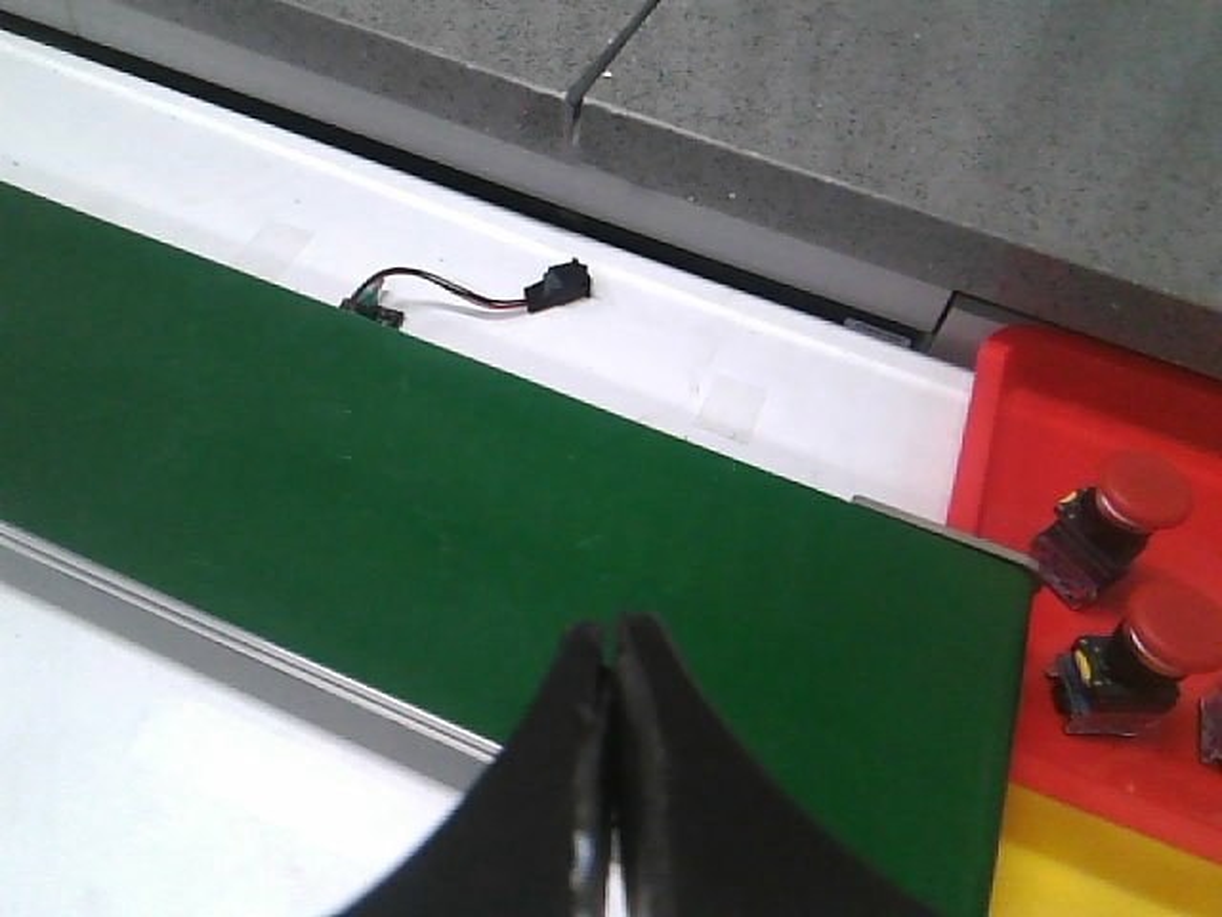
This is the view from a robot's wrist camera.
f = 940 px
In a left-to-right mirrored copy of this picture, which half holds the part of the red tray at (1062, 400): right or left?
a. left
b. right
a

Should a rope on the red tray at (1062, 400) be pulled rightwards to centre it in the frame?
a. no
b. yes
a

If the red button at (1142, 488) were nudged slightly leftward in the image, would it get farther sideways from the green conveyor belt at (401, 511)?
a. no
b. yes
a

If the arms must not cross, with one working from the image's left and the other from its right, which object goes to the left arm, the green conveyor belt at (401, 511) or the red button at (1142, 488)?
a. the green conveyor belt
b. the red button
a

